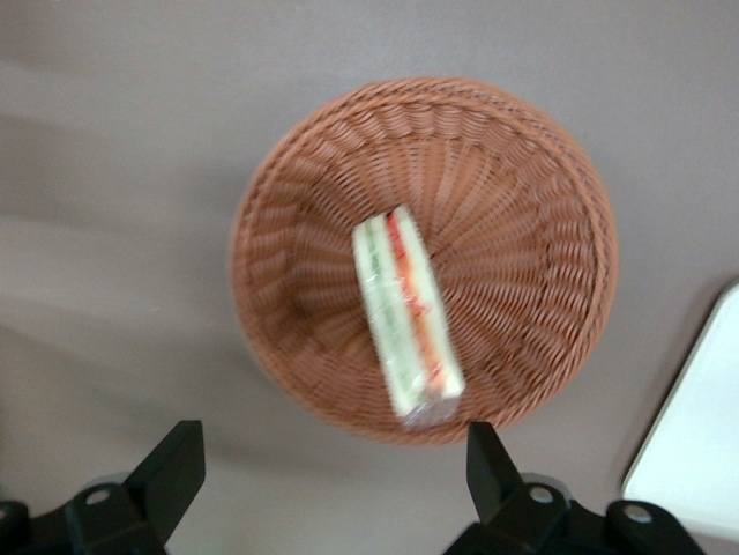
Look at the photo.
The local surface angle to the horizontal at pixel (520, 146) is 67 degrees.
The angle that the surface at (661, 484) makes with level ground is 1 degree.
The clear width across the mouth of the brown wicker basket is 11 in.
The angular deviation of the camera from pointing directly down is 18 degrees.
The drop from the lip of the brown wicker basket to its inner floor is 2 in.
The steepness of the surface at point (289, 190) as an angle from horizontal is 55 degrees.
